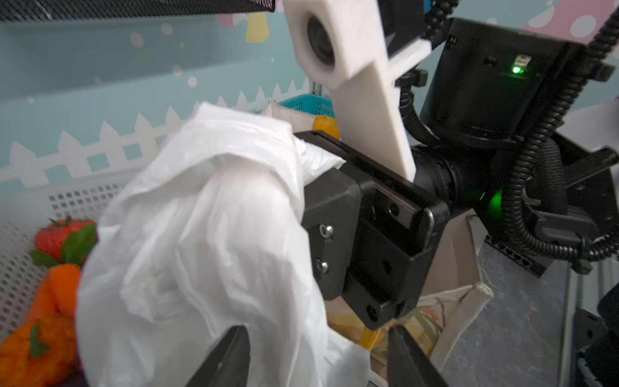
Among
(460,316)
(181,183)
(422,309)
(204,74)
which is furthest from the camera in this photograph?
(204,74)

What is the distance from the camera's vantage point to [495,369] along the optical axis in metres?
0.36

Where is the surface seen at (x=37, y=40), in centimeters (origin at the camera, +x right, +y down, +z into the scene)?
(-40.1, -21.2, 40.9)

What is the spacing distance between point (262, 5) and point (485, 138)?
1.546ft

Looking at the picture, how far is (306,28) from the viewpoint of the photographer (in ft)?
0.34

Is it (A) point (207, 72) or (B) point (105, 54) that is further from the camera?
(A) point (207, 72)

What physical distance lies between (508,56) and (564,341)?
0.46 metres

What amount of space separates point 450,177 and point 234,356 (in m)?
0.15

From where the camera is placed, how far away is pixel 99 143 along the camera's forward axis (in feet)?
1.70

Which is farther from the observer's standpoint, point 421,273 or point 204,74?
point 204,74

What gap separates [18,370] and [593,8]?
0.88 meters

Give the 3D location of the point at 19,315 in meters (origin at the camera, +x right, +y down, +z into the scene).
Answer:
(-0.358, 0.140, 0.353)

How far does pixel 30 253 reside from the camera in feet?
1.33

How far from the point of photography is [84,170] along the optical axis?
520 millimetres

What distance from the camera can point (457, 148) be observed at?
0.574 ft

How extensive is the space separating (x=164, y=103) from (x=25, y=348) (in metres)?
0.43

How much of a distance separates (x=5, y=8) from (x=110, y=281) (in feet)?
1.12

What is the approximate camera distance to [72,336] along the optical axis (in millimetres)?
301

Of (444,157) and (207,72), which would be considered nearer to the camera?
(444,157)

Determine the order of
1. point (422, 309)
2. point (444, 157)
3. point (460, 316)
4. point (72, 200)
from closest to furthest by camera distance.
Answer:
point (444, 157) → point (460, 316) → point (422, 309) → point (72, 200)

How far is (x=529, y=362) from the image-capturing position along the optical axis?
0.37m

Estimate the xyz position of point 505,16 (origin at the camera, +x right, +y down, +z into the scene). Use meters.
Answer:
(0.379, -0.319, 0.513)

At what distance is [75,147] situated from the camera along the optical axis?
1.626ft
